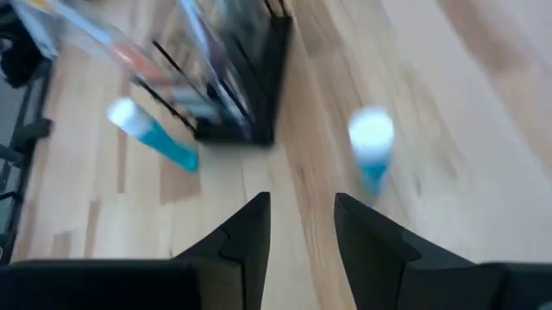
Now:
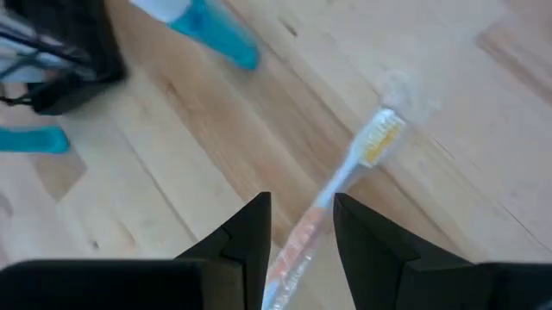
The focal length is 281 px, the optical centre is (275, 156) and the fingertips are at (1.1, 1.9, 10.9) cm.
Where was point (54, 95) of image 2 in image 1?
[210, 132]
